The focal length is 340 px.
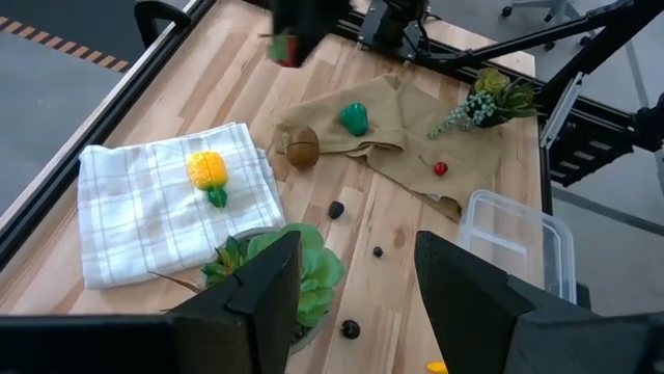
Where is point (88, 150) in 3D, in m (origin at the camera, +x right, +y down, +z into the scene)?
(-0.330, -0.054, 0.447)

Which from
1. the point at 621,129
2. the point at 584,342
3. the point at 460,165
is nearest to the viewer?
the point at 584,342

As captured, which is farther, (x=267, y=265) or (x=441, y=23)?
(x=441, y=23)

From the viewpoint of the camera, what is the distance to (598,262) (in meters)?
1.638

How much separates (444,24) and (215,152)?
2.140ft

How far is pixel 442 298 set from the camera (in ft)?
0.285

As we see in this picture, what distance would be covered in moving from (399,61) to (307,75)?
211 millimetres

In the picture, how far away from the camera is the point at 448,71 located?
722 millimetres

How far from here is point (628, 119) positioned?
2.473ft

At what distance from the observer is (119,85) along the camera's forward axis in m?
0.544

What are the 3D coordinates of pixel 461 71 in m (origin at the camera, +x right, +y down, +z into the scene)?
(0.273, -0.255, 0.718)

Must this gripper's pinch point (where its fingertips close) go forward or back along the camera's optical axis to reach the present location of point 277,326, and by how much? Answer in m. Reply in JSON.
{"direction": "back", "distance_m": 0.034}

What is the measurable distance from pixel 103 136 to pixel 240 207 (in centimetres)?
23.7

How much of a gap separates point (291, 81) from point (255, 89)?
0.069m

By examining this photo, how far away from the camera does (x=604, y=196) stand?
1854mm

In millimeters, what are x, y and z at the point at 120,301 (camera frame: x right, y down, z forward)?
(-262, 137, 410)

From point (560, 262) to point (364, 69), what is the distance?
48.7 cm

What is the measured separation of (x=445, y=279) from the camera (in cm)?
8.5

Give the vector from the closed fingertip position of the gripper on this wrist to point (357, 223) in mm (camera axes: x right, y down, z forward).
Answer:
(26, 33, 414)

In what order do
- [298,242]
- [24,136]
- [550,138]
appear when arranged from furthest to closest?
1. [24,136]
2. [550,138]
3. [298,242]

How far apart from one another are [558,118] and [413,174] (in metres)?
0.345

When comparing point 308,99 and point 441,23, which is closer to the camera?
point 308,99

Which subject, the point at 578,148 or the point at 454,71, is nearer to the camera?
the point at 454,71

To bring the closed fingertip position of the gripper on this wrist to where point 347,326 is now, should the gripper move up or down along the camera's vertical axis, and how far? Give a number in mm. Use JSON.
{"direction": "down", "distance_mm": 159}

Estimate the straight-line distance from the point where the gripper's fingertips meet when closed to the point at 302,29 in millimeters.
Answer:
275

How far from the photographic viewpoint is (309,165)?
0.530 metres

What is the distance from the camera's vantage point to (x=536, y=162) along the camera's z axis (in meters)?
0.662
